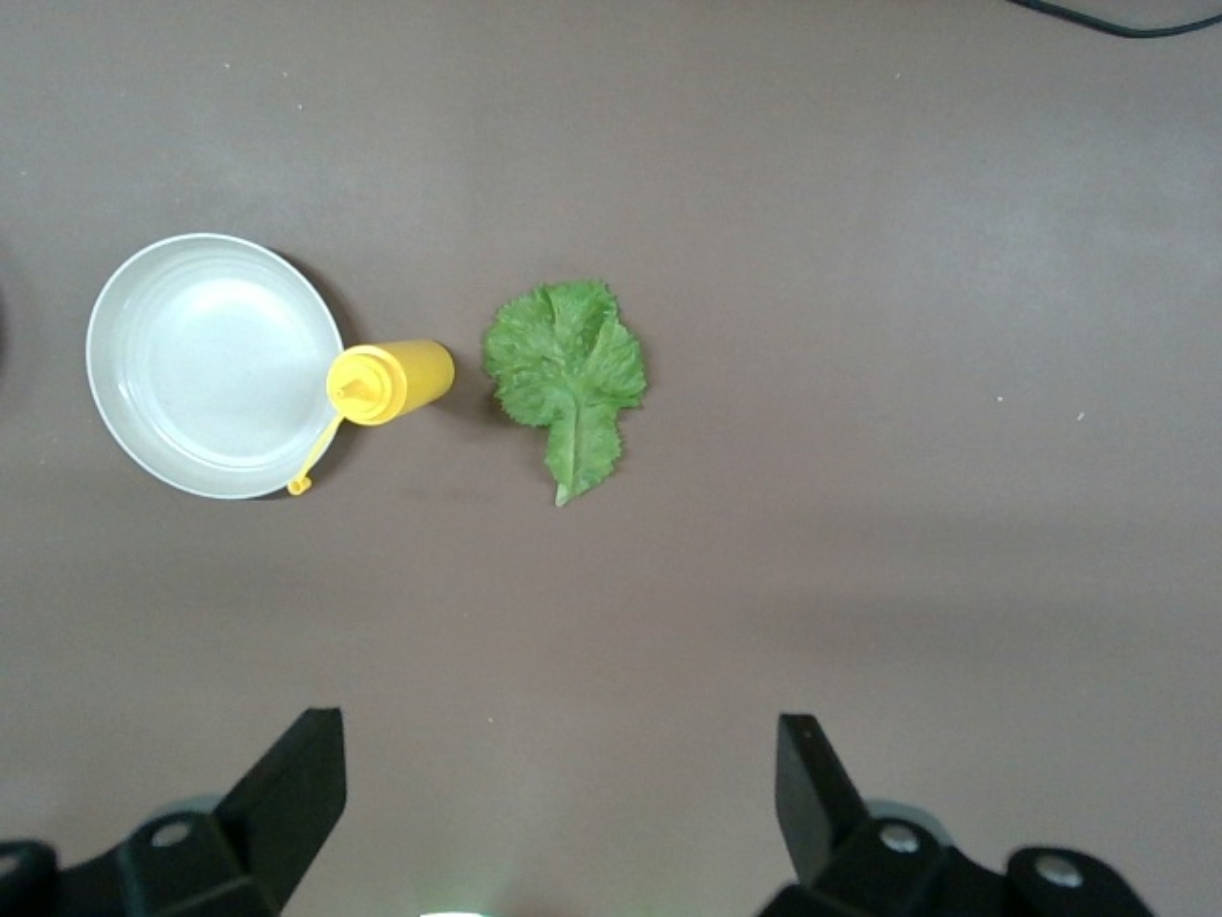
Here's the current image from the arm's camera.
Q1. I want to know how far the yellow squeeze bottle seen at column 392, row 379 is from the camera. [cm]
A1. approx. 43.0 centimeters

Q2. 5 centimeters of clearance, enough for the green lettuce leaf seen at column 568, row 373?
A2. no

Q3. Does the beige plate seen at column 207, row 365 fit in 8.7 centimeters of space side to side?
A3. no

